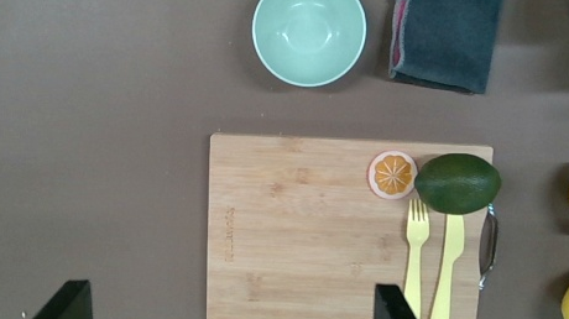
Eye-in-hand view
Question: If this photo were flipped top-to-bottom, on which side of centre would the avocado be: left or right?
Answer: right

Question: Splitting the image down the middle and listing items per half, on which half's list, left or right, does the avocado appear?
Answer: right

